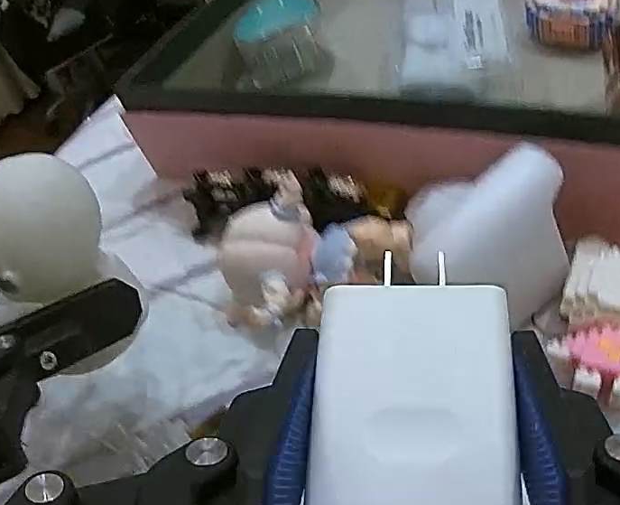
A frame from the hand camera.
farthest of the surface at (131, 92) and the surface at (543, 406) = the surface at (131, 92)
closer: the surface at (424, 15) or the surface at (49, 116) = the surface at (424, 15)
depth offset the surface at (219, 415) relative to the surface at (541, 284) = 3 cm
